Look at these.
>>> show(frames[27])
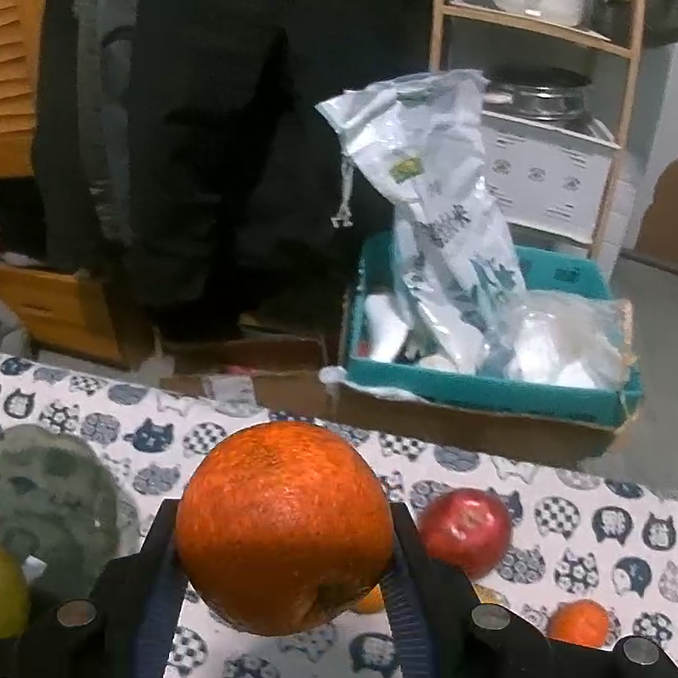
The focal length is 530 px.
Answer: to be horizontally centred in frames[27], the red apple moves left.
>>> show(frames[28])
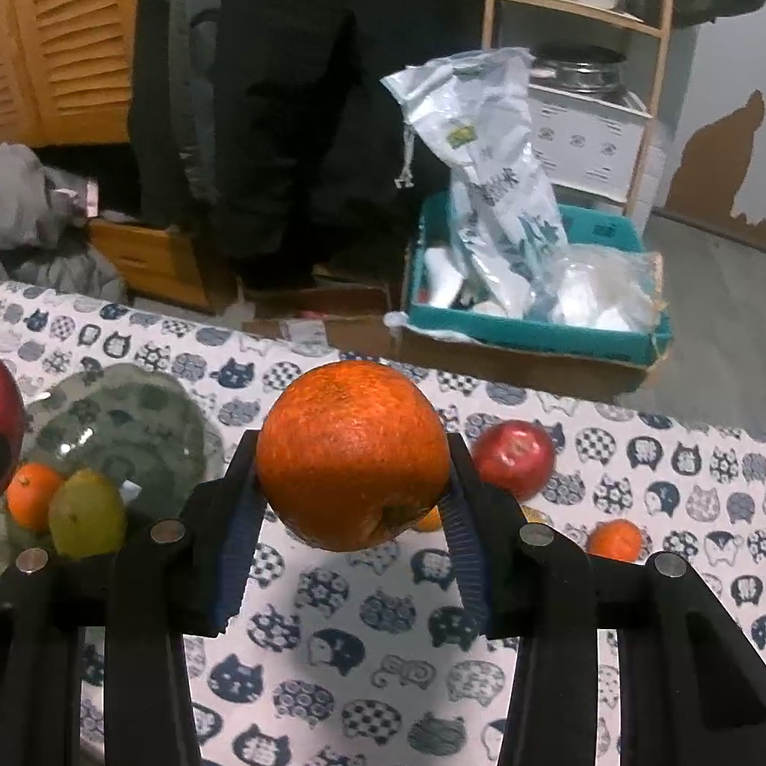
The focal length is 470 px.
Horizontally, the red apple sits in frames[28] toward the right.
